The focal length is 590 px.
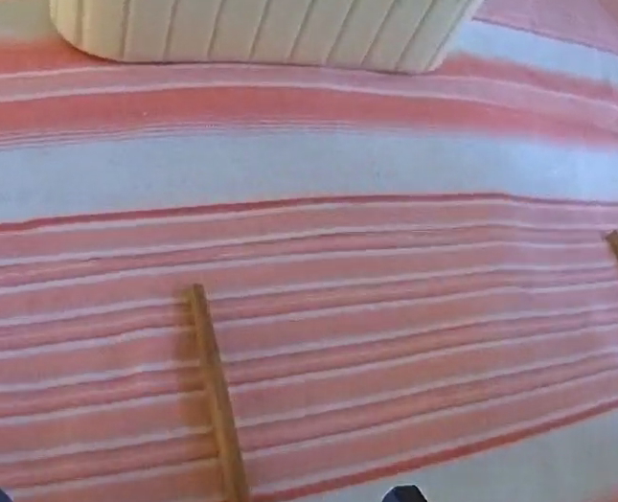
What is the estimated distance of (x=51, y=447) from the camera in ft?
0.379

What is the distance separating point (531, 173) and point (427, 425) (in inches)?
4.72

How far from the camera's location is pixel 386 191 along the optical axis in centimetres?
18.8

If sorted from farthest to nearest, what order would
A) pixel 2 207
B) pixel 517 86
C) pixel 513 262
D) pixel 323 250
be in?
1. pixel 517 86
2. pixel 513 262
3. pixel 323 250
4. pixel 2 207

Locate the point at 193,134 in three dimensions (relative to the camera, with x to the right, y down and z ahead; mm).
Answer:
(-34, -35, 173)

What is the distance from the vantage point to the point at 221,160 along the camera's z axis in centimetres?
17.2

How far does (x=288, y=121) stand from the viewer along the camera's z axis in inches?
7.45

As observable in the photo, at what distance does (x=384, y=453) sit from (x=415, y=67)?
0.485ft

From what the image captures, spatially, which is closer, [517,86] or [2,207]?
[2,207]

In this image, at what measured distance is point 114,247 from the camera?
146 millimetres

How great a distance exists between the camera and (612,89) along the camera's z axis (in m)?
0.295

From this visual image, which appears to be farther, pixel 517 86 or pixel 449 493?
pixel 517 86

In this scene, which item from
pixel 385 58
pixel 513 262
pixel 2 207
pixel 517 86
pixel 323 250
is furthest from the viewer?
pixel 517 86

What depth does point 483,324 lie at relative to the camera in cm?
17.5

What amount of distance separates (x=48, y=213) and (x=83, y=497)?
0.074 m

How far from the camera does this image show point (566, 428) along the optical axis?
16.8 cm

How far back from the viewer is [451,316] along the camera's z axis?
6.78 inches

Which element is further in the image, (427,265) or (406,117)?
(406,117)

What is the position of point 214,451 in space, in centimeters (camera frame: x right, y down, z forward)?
(-2.1, 4.6, 12.8)

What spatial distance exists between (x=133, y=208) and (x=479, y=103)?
151mm

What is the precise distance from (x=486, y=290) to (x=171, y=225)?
0.099 meters

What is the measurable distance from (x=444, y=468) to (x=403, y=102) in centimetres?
13.1

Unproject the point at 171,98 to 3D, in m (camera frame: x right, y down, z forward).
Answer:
(-0.041, -0.049, 0.178)
